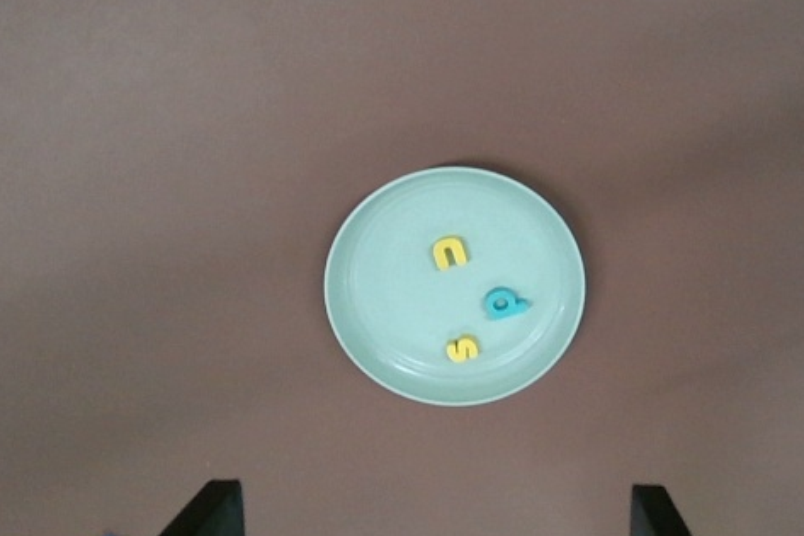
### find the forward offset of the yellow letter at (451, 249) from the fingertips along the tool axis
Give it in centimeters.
35.0 centimetres

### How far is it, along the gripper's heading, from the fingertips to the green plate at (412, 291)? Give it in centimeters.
36.1 centimetres

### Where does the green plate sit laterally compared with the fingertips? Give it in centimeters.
left 4.5 centimetres

